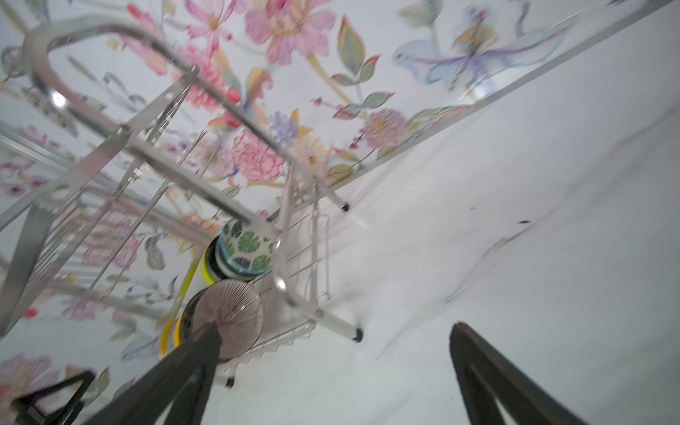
fingers to the leaf-print bowl at x=246, y=248 forward along the gripper's pointing direction (centimeters):
34.3
side offset from the fingertips to the leaf-print bowl at x=246, y=248 (centimeters):
left 17.2
